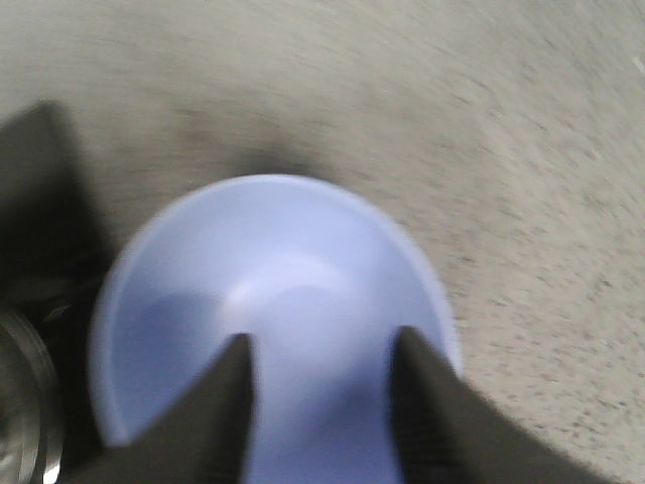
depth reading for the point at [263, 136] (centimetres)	28
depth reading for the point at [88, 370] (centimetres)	29
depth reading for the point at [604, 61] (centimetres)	25
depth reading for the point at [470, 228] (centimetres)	26
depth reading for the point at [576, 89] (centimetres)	26
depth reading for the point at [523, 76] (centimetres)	26
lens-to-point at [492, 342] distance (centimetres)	25
